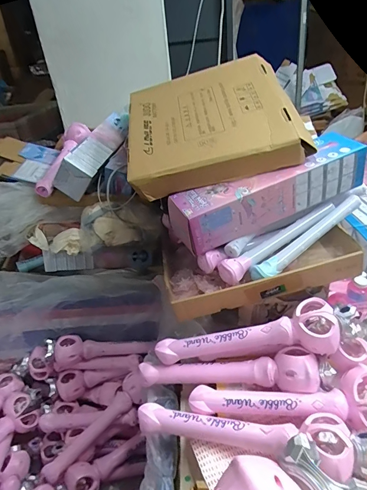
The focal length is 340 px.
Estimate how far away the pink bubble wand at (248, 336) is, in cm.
64.7
